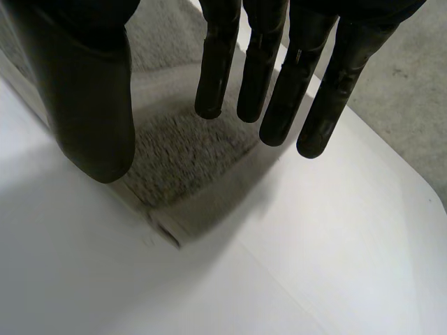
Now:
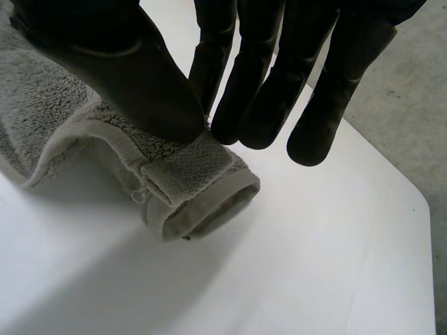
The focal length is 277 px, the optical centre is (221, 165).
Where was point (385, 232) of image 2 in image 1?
[417, 220]
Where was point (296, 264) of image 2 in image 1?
[345, 254]
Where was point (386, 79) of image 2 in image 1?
[392, 56]
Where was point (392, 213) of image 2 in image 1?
[415, 201]
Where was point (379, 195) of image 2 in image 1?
[398, 180]
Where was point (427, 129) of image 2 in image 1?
[437, 112]
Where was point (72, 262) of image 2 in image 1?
out of view
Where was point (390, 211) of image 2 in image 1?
[412, 198]
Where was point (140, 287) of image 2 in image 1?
[98, 295]
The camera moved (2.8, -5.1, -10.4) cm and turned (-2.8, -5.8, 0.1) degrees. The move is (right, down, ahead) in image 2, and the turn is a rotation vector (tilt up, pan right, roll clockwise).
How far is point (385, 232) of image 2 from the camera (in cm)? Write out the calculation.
Match in image 1: (417, 220)
Lens distortion: small
Without the rotation = (417, 220) rotated by (2.8, 5.8, -0.1) degrees = (461, 210)
Parallax in x = 461 − 385 = 76 px
Pixels from centre = 461 − 221 = 240 px
Depth = (focal length × move right − pixels from centre × move ahead) / parallax = (277 × 2.8 − 240 × (-10.4)) / 76 = (775.6 − (-2496)) / 76 = 3271.6 / 76 = 43.0 cm
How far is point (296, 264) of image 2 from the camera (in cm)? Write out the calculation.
Match in image 1: (345, 254)
Lens distortion: small
Without the rotation = (345, 254) rotated by (2.8, 5.8, -0.1) degrees = (378, 243)
Parallax in x = 378 − 296 = 82 px
Pixels from centre = 378 − 221 = 157 px
Depth = (focal length × move right − pixels from centre × move ahead) / parallax = (277 × 2.8 − 157 × (-10.4)) / 82 = (775.6 − (-1632.8)) / 82 = 2408.4 / 82 = 29.4 cm
